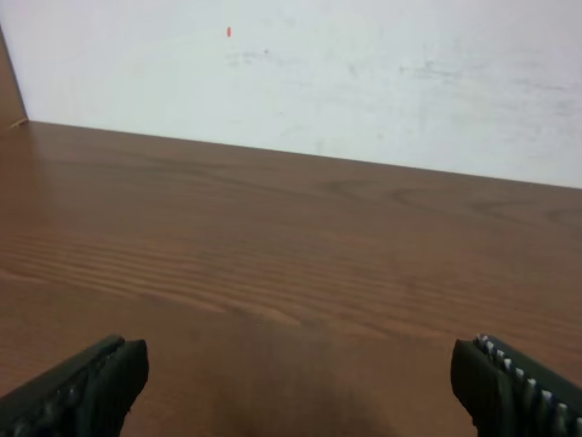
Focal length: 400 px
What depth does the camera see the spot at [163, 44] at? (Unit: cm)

Roughly 56.9 cm

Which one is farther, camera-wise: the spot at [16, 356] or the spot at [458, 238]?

The spot at [458, 238]

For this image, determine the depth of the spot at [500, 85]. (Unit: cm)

Roughly 52.5 cm

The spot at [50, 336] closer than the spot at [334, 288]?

Yep

